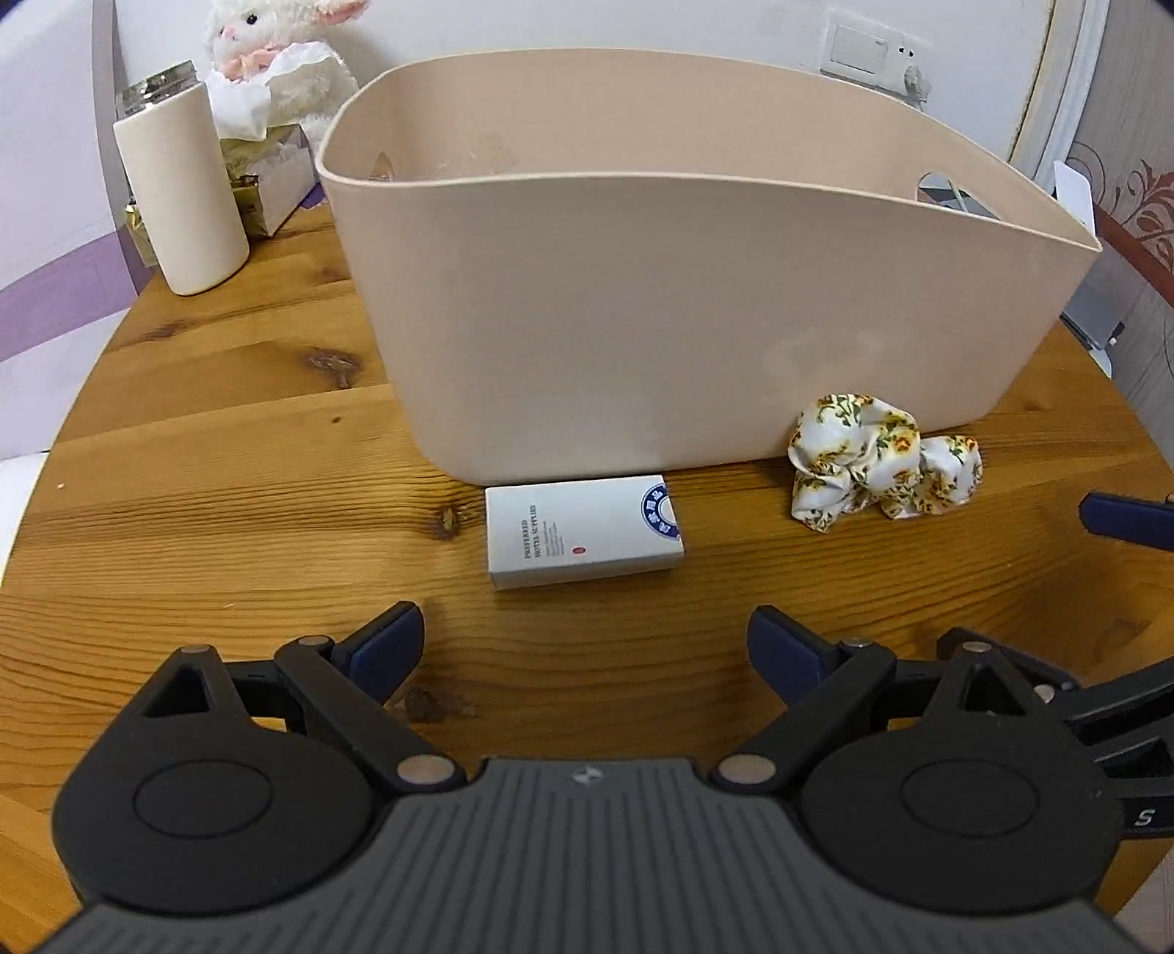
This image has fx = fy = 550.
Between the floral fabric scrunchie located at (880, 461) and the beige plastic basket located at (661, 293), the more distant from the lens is the floral fabric scrunchie.
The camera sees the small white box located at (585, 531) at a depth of 6.6 inches.
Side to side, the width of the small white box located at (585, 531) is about 1.3 inches.
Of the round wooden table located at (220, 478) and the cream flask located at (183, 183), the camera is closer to the round wooden table.
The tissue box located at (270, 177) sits 11.7 inches from the camera.
